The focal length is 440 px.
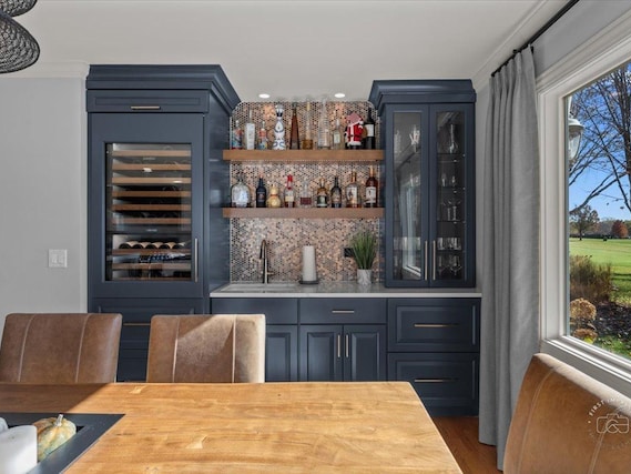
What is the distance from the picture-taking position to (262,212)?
135 inches

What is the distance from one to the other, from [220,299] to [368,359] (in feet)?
3.63

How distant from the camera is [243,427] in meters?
1.17

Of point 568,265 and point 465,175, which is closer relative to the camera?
point 568,265

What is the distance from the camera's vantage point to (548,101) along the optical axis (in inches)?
93.4

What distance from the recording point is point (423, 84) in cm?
320

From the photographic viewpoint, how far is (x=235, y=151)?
3397mm

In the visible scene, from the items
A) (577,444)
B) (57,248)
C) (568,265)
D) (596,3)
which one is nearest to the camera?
(577,444)

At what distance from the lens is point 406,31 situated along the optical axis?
2434 millimetres

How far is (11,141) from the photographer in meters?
2.97

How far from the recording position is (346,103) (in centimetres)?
369

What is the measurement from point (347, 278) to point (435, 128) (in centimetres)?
138

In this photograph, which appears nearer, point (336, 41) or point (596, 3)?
point (596, 3)

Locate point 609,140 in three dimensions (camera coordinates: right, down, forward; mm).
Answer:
(1336, -438, 1974)

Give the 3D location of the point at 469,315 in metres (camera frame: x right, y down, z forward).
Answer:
(1.06, 0.54, 3.00)

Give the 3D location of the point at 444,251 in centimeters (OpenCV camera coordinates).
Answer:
(96, 11, 325)

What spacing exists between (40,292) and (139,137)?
1.25 m

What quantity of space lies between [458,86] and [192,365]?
268cm

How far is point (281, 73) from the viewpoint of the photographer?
3.07 metres

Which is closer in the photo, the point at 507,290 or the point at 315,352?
the point at 507,290

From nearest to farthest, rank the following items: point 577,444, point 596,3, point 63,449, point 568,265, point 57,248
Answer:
point 577,444 → point 63,449 → point 596,3 → point 568,265 → point 57,248

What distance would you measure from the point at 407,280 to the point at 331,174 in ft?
3.58

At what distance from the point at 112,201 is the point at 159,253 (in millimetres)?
478
